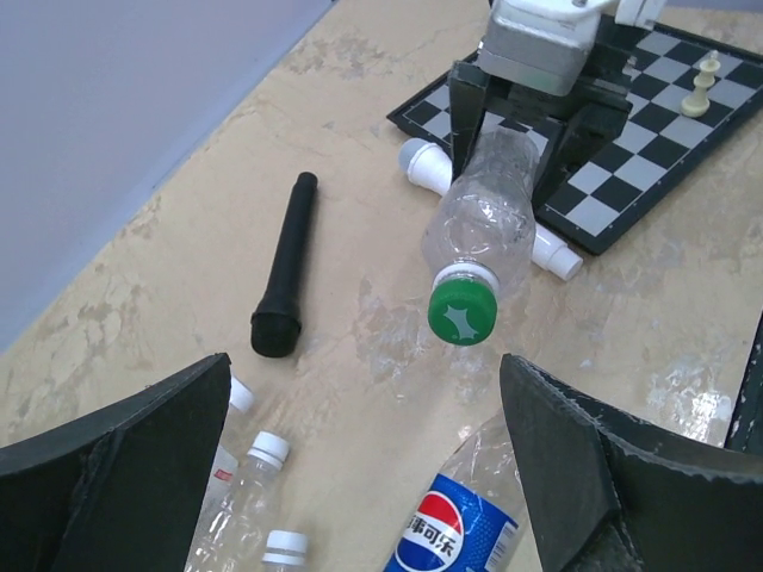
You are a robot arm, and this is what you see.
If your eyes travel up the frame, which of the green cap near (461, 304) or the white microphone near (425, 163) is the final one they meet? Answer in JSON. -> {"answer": "the white microphone"}
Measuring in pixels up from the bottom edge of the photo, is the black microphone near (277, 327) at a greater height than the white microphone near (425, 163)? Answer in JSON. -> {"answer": "no"}
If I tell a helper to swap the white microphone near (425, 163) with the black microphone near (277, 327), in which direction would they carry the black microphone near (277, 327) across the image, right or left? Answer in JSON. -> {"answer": "right"}
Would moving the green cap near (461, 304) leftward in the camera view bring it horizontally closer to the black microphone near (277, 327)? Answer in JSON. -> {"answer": "yes"}
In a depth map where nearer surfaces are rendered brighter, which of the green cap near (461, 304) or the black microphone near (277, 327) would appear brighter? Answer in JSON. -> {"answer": "the green cap"}
